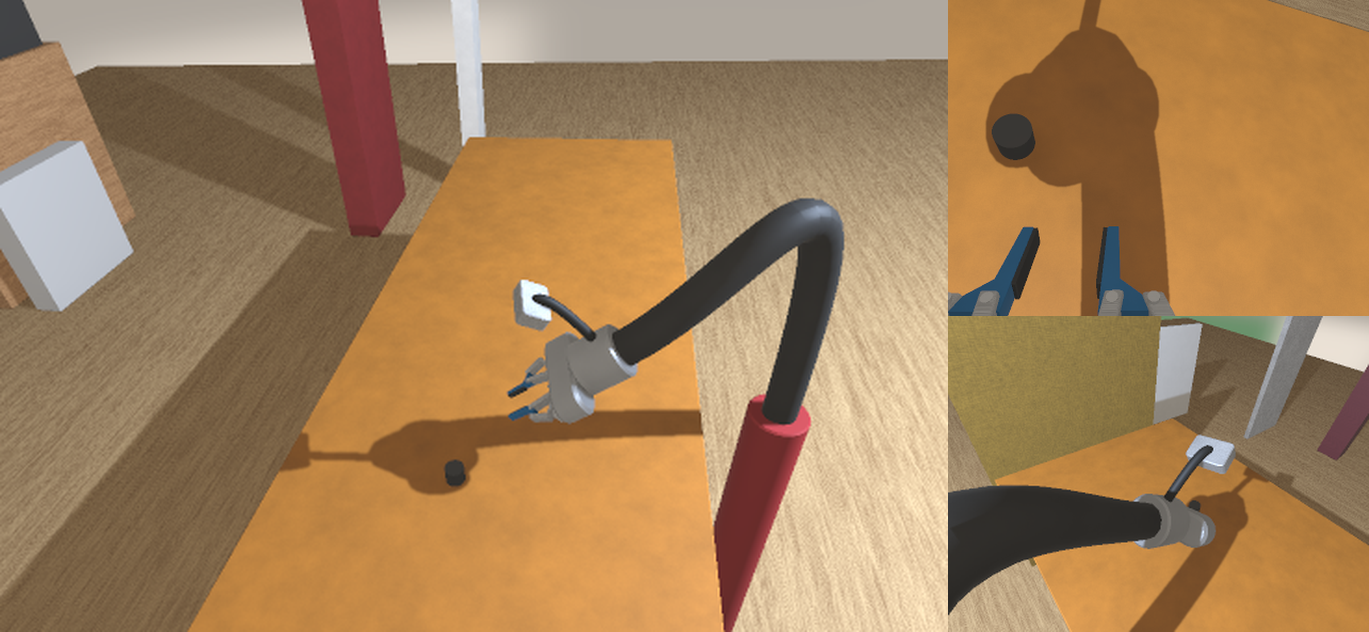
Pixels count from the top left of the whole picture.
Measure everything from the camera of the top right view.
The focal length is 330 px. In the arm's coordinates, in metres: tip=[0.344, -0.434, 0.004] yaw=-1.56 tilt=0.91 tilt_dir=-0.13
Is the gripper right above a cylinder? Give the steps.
Cylinder: at (1013, 135)
Where the gripper would land, going straight down: (1071, 255)
Gap right in the image ≈ -0.050 m
Gap up in the image ≈ 0.081 m
Image right, in the arm's axes = (cos(yaw), sin(yaw)) = (cos(-1.56), sin(-1.56)) = (0.011, -1.000)
Image up, in the arm's axes = (-sin(yaw), cos(yaw)) = (1.000, 0.011)
Move = gap right × image right + gap up × image up = -0.050 × (0.011, -1.000) + 0.081 × (1.000, 0.011) = (0.080, 0.051) m
Target = tip + move = (0.344, -0.434) + (0.080, 0.051) = (0.424, -0.383) m
Distance to move = √(0.080² + 0.051²) = 0.095 m
Lined up (within 0.02 m)? 0.095 ≥ 0.02, so no
